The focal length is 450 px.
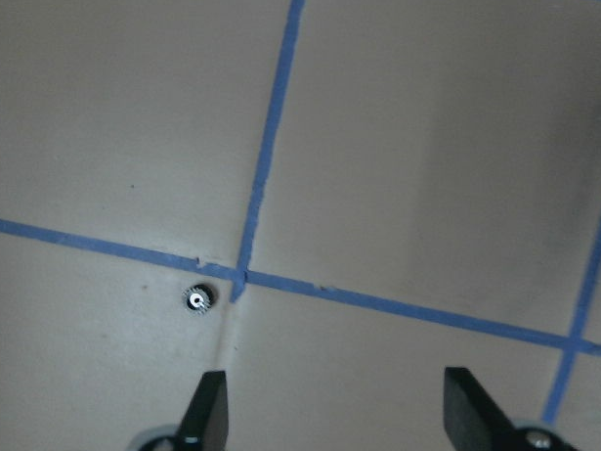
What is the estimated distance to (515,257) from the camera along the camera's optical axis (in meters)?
0.32

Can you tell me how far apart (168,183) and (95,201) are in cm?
5.8

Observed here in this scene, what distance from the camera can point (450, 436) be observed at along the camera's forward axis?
0.14 meters

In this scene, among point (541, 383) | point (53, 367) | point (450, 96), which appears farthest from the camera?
point (53, 367)

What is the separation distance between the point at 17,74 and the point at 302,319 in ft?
0.91

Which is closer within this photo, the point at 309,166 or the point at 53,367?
the point at 309,166

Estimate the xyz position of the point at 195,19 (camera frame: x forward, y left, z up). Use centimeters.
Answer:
(31.7, 7.3, 14.4)

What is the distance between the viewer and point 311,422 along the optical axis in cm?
34.8

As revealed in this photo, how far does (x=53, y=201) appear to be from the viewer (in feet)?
1.12

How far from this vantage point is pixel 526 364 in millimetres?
332

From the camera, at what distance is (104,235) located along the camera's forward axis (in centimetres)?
34.1

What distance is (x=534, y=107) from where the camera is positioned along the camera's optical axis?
30.9 cm

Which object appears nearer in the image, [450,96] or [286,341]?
[450,96]

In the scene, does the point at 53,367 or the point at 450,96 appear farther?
the point at 53,367

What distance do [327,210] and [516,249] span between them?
13.6cm

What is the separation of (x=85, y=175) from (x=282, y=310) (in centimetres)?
17.7

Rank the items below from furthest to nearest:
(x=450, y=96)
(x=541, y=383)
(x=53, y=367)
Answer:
(x=53, y=367) → (x=541, y=383) → (x=450, y=96)

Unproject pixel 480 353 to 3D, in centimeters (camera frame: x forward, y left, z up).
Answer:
(33.3, -13.2, -9.4)

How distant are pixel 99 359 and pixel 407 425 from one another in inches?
9.53

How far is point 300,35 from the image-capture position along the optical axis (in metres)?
0.31

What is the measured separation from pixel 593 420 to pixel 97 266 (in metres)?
0.39

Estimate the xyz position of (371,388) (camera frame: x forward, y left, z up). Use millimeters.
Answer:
(342, -54, -123)

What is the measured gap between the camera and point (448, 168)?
1.044 ft
